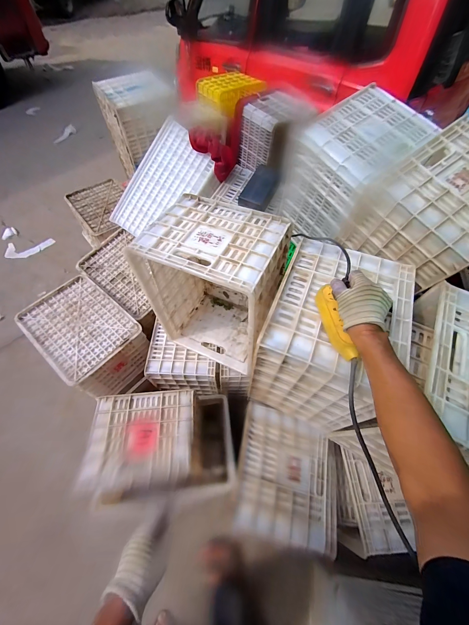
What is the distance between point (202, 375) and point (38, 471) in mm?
1137

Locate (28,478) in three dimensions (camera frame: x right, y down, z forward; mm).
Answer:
(-1085, 874, 1302)

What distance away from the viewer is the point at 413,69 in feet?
3.681

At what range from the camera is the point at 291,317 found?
53.7 cm

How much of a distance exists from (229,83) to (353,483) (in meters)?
2.005

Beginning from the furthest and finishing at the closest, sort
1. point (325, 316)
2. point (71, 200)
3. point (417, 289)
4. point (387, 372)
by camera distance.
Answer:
point (71, 200), point (417, 289), point (325, 316), point (387, 372)

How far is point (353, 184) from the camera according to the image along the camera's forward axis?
2.232ft

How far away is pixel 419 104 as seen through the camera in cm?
122.6

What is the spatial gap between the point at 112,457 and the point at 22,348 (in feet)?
3.696

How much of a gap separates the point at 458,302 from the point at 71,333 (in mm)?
1264

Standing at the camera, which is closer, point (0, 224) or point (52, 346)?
point (52, 346)

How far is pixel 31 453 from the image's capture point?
4.503ft

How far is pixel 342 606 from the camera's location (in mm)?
727

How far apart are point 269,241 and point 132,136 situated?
1038mm

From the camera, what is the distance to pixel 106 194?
1.505m

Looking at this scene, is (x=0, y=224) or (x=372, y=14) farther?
(x=0, y=224)

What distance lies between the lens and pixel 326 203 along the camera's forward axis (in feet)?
2.637

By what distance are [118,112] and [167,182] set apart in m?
0.382

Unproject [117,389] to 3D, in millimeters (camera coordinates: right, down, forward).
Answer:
(-542, 358, 1145)

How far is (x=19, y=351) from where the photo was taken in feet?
4.885

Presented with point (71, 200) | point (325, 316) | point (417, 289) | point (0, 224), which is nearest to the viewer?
point (325, 316)

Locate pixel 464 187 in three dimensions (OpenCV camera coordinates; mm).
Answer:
(540, -295, 583)

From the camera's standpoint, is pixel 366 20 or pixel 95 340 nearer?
pixel 95 340
